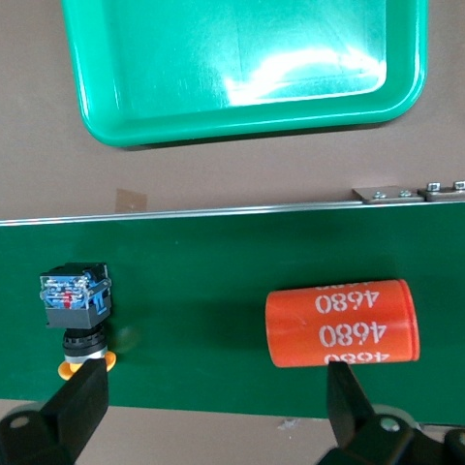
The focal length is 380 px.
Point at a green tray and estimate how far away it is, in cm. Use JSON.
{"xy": [169, 70], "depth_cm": 29.4}
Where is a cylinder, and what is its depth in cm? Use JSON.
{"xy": [356, 322], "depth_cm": 20.6}
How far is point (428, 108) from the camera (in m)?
0.265
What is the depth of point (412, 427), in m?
0.104
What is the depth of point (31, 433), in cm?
10.1
